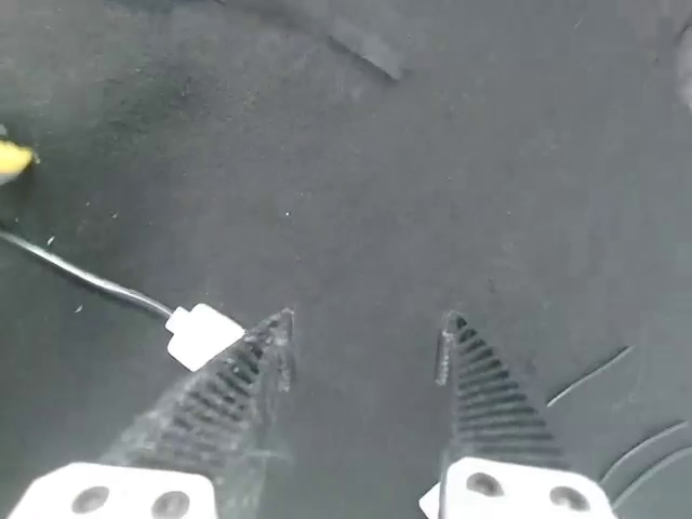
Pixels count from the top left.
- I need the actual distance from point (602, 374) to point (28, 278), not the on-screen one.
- 35.8 cm
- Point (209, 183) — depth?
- 27.6 cm
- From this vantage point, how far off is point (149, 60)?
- 26.6 cm
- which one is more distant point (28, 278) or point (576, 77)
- point (576, 77)
